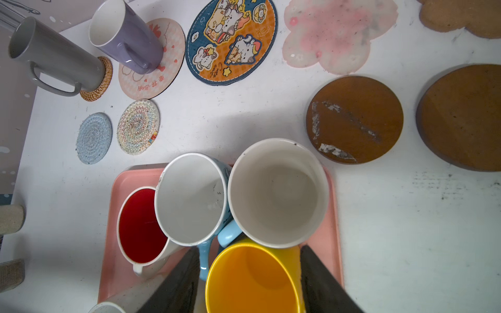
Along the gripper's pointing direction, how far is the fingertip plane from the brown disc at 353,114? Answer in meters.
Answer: 0.16 m
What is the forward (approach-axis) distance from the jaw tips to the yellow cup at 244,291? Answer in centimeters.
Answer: 5 cm
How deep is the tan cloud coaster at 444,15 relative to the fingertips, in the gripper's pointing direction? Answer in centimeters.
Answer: 20 cm
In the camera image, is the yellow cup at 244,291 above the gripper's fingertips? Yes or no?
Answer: no
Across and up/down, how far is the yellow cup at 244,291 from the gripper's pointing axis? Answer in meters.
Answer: left: 0.01 m / down: 0.13 m
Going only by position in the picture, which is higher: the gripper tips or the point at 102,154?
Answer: the point at 102,154
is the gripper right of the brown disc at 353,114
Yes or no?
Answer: no
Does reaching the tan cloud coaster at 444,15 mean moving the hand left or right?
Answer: right
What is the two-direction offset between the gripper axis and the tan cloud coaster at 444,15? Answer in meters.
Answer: right: 0.24 m / up: 0.13 m
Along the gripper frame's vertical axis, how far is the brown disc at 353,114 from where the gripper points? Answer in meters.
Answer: up: 0.03 m
